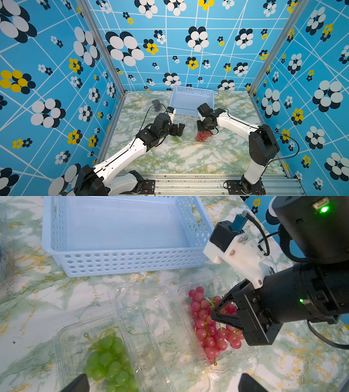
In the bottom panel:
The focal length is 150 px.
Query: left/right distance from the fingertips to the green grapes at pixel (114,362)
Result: I'd say 2.8 in to the left.
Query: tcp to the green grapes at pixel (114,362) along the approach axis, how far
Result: Around 4.1 in to go.
